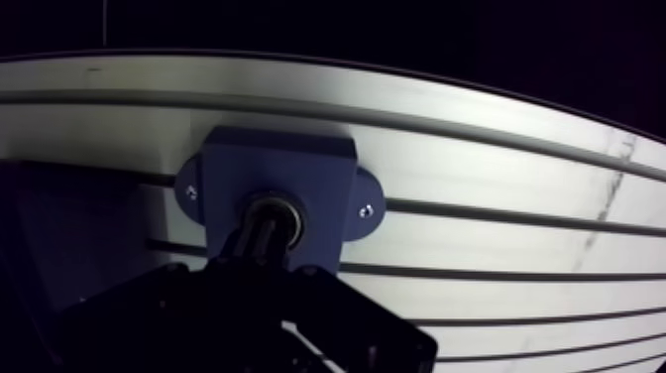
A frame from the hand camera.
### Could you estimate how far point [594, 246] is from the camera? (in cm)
about 23.9 centimeters

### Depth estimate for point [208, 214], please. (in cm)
about 19.1 centimeters

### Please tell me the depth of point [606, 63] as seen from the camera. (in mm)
about 174 millimeters

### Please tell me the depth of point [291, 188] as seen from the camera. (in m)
about 0.185 meters

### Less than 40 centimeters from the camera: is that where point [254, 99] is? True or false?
true

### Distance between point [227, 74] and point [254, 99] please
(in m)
about 0.020 meters

